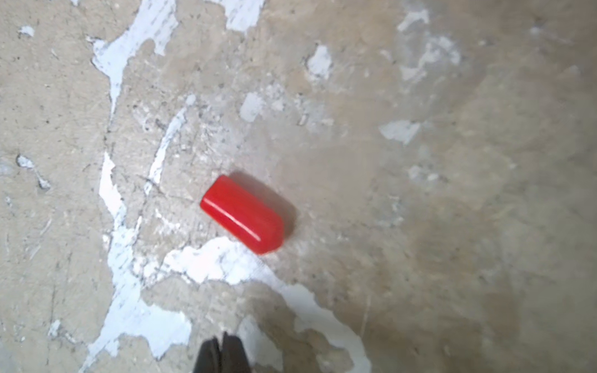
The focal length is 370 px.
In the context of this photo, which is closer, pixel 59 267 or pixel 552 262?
pixel 552 262

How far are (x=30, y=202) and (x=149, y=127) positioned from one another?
0.056 meters

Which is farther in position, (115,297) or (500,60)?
(115,297)

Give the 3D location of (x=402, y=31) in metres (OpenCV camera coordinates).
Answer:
(0.025, -0.037, 0.100)

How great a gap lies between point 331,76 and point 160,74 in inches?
2.05

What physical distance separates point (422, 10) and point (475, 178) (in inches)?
1.59

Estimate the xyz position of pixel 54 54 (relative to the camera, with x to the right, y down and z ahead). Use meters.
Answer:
(-0.086, -0.043, 0.114)

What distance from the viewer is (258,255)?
10.2cm

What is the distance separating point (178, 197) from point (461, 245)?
7.6 cm

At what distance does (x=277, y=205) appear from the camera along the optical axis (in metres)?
0.108

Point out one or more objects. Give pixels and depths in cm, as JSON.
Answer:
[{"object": "table", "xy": [494, 162], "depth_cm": 10.0}]

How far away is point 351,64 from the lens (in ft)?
0.334

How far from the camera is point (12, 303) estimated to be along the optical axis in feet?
0.409

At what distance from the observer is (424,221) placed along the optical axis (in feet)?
0.338

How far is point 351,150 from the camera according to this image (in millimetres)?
104

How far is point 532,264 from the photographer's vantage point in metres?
0.101

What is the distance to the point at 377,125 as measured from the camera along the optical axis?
0.103 metres
